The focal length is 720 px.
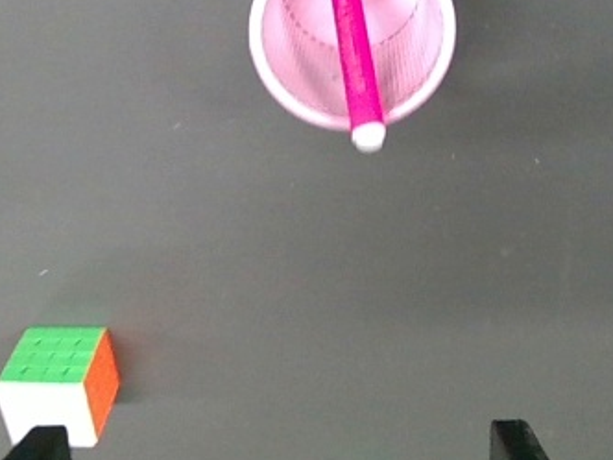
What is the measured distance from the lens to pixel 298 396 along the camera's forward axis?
1.865ft

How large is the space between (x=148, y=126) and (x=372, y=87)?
180mm

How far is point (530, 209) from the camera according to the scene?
0.46m

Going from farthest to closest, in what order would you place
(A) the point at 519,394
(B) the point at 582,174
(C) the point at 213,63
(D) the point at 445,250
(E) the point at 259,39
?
(A) the point at 519,394 → (D) the point at 445,250 → (B) the point at 582,174 → (C) the point at 213,63 → (E) the point at 259,39

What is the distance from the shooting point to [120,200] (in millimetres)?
477

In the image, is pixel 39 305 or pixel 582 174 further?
pixel 39 305

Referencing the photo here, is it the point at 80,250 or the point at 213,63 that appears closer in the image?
the point at 213,63

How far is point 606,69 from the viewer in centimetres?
40.9

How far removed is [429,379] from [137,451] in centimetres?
25.5

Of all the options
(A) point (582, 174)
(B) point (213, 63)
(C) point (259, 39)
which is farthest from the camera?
(A) point (582, 174)

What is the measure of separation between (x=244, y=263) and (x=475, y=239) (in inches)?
6.24

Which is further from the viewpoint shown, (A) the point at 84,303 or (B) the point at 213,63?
(A) the point at 84,303

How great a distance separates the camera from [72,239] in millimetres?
496

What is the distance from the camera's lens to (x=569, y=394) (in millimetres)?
552

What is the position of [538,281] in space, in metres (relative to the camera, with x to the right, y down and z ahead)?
(0.162, 0.036, 0.495)

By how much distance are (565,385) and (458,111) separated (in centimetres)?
24.9

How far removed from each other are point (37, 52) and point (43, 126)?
0.160ft

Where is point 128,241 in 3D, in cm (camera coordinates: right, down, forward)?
(-12.1, 0.7, 49.4)

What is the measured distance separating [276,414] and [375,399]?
0.08 meters

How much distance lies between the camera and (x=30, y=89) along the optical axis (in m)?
0.44

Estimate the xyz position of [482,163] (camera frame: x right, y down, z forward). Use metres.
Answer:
(0.111, -0.042, 0.447)

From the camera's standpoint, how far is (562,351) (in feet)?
1.74

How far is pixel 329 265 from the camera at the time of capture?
49.7 cm
